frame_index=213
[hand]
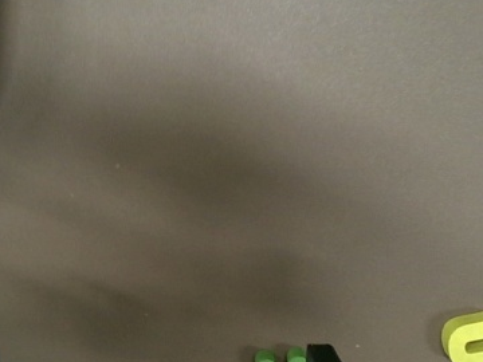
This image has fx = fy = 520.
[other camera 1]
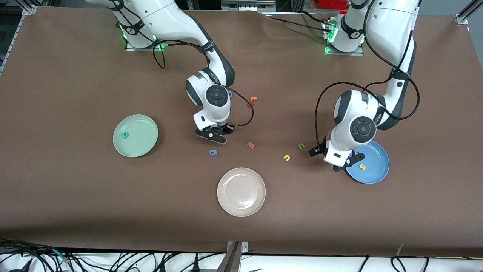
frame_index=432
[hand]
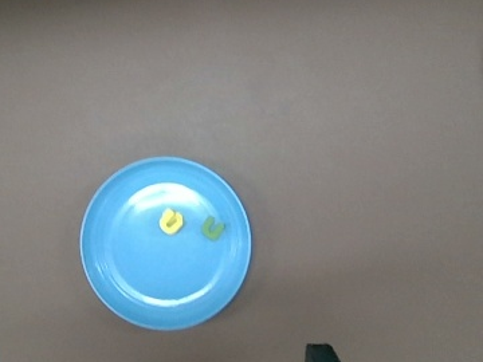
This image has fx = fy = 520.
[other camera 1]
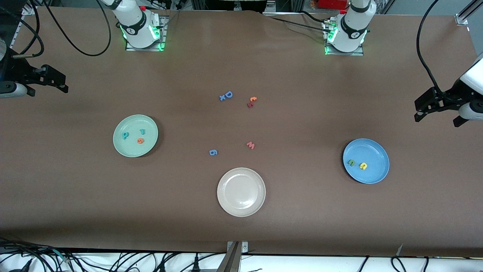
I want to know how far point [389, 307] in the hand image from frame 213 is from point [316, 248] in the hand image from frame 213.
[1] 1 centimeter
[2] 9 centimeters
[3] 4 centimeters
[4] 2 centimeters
[3]
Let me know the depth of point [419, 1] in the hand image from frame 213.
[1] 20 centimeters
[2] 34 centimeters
[1]
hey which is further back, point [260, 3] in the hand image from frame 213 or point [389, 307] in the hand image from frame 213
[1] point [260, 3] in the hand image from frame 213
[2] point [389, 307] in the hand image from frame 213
[2]
